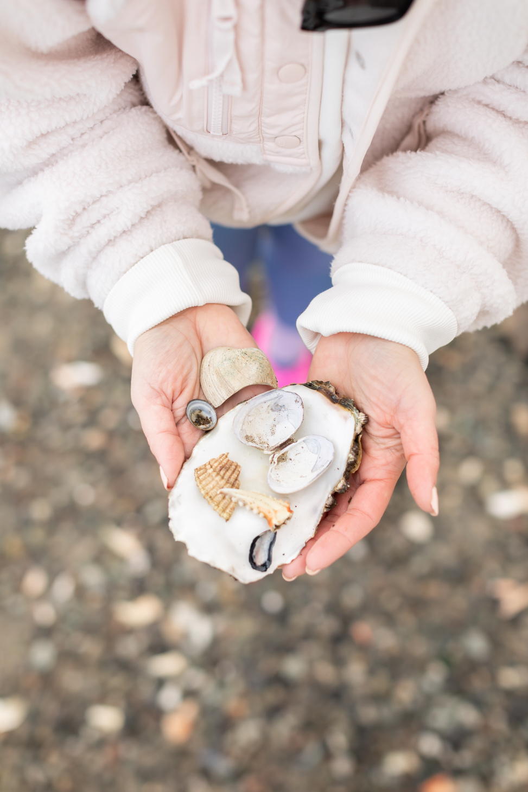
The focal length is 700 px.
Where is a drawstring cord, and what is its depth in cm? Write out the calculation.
Location: (212, 177)
Opposite edges: (167, 127), (248, 219)
Span in pixels = √((248 − 167)² + (219 − 127)²) = 123 px
Physical span ≈ 7.4 cm
Depth = focal length × physical span ÷ span in pixels = 700 × 7.4 ÷ 123 = 42.1 cm
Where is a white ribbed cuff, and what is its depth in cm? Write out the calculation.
Location: (378, 311)
Opposite edges: (311, 301), (456, 321)
Span in pixels = √((456 − 311)² + (321 − 301)²) = 146 px
Physical span ≈ 7.8 cm
Depth = focal length × physical span ÷ span in pixels = 700 × 7.8 ÷ 146 = 37.4 cm
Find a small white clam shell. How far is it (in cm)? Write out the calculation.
Location: (233, 372)
Opposite edges: (199, 380), (270, 363)
Span in pixels = √((270 − 199)² + (380 − 363)²) = 73 px
Physical span ≈ 4.1 cm
Depth = focal length × physical span ÷ span in pixels = 700 × 4.1 ÷ 73 = 39.3 cm
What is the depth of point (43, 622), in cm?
61.9
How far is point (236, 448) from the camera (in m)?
0.408
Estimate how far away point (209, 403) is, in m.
0.398
